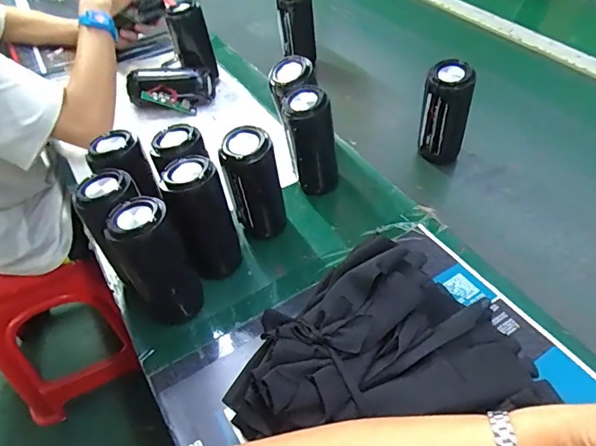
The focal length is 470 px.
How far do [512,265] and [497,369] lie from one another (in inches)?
7.91

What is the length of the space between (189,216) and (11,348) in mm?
725

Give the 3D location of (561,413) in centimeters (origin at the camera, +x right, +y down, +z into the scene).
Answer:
(17.5, 12.6, 31.1)

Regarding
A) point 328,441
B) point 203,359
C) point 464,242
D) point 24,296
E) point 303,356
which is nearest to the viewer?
point 328,441

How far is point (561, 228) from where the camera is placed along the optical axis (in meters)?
0.608

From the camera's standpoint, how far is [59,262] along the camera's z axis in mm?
886

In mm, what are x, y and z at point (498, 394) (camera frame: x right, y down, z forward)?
(166, 143, 389)

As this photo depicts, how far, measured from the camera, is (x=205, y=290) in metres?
0.546

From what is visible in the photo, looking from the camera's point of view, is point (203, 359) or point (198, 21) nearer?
point (203, 359)

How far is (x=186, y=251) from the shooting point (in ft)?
1.641

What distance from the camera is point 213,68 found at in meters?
0.800

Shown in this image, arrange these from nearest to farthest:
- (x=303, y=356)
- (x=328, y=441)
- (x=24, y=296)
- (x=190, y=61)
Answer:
(x=328, y=441) → (x=303, y=356) → (x=190, y=61) → (x=24, y=296)

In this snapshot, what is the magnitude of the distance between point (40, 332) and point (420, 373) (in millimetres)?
1165

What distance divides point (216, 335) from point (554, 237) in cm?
43.7

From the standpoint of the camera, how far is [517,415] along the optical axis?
0.322m

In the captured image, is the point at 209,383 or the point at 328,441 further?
the point at 209,383

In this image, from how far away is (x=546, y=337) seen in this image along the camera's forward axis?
494 mm

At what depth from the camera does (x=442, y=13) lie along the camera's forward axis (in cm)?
97.4

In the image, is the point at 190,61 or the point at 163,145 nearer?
the point at 163,145

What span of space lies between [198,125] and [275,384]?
503 millimetres

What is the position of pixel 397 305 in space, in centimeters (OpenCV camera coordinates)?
(8.9, 7.4, 41.9)

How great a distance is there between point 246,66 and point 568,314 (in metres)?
0.646

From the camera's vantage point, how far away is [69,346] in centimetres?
126.0
